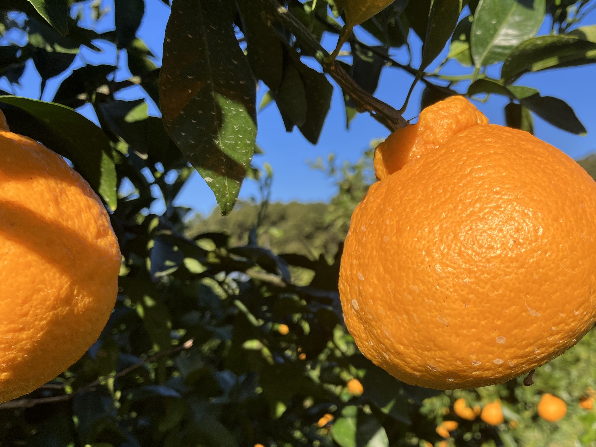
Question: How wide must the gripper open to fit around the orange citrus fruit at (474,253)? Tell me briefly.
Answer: That'd be about 3.5 inches.

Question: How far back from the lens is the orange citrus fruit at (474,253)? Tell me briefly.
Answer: Approximately 8.1 inches.

